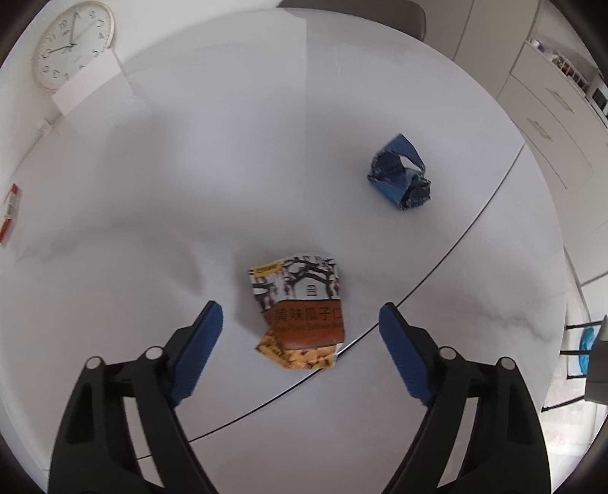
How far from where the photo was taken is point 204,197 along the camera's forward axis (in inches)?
8.06

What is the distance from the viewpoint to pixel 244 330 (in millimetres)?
162

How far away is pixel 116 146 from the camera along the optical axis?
246 millimetres

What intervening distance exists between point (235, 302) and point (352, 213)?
4.72 inches

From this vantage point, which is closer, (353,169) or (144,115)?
(353,169)

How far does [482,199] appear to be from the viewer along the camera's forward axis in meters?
0.20

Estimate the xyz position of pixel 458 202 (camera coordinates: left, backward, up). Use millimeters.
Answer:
(-164, -198, 46)

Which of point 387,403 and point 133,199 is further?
point 133,199

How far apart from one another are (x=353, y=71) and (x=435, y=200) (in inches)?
9.91

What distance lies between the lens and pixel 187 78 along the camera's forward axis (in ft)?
0.98

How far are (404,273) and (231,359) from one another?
150mm

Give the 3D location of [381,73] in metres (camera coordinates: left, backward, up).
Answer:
(-0.134, -0.287, 0.283)

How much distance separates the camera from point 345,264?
0.18 meters

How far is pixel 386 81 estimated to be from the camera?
0.28 m

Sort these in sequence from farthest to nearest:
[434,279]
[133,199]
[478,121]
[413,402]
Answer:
[478,121] > [133,199] > [434,279] > [413,402]

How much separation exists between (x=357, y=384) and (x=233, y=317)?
0.342ft

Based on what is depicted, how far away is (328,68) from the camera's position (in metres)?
0.29
